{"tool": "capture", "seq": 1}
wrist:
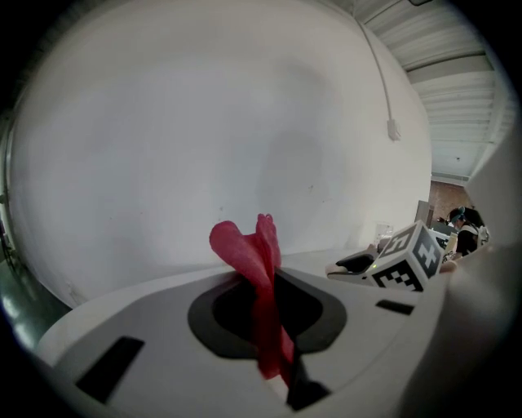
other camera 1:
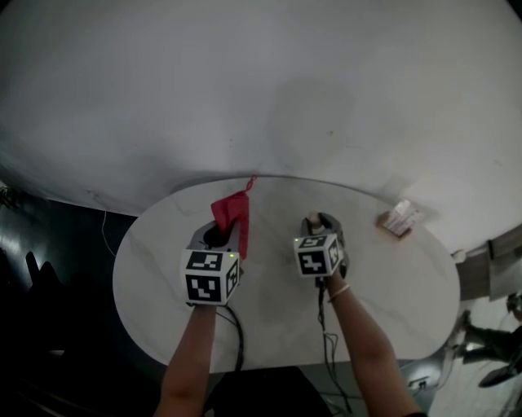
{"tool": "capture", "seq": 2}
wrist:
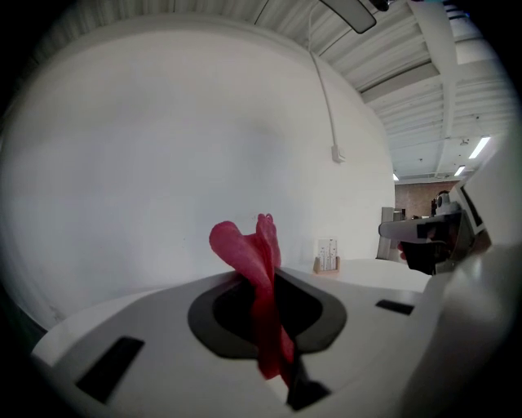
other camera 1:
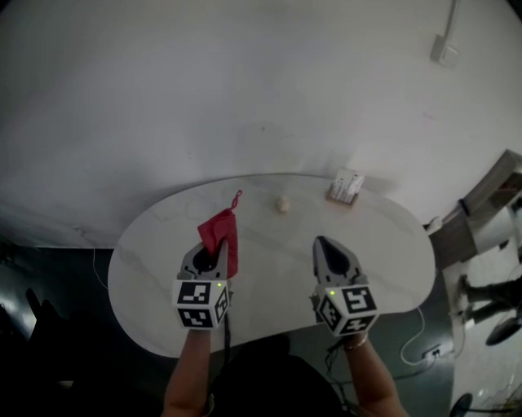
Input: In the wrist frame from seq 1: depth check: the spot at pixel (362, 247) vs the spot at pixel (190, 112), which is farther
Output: It would be the spot at pixel (362, 247).
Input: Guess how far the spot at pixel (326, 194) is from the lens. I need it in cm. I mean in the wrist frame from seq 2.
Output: It's roughly 59.9 centimetres from the lens.
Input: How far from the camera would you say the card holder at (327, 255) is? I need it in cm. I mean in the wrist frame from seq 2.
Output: Maybe 43.6 centimetres.
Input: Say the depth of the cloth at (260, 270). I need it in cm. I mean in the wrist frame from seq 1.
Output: I'd estimate 9.1 centimetres.
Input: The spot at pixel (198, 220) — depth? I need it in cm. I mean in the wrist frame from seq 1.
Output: Looks like 27.6 centimetres.
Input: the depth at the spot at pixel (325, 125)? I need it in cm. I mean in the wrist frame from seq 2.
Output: Depth: 60.3 centimetres.
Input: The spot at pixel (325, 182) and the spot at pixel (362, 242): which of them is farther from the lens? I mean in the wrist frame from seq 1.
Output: The spot at pixel (362, 242) is the farther one.
